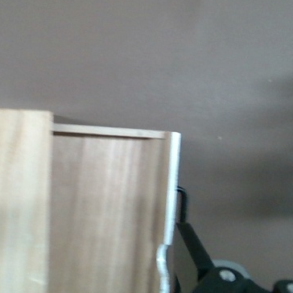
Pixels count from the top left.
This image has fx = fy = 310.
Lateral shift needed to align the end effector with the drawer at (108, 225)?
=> Right by 18 millimetres
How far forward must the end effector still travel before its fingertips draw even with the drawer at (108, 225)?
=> Approximately 280 millimetres
